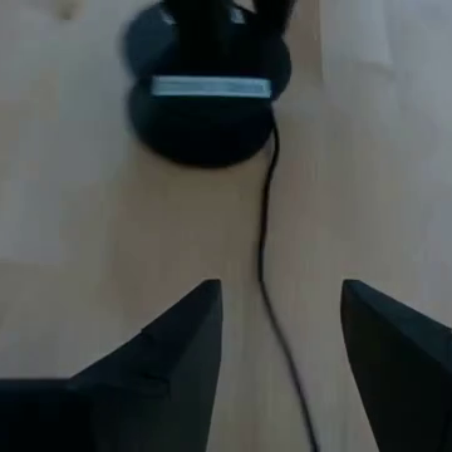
(1) Shift the hand to face the round black spool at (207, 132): how much over and up or down, in m? No need to be exact.
Solution: 0.03 metres to the left / 0.03 metres up
(2) Give the along-axis distance from the fingertip plane to the round black spool. Use m. No need to be exact.
Solution: Roughly 0.07 metres
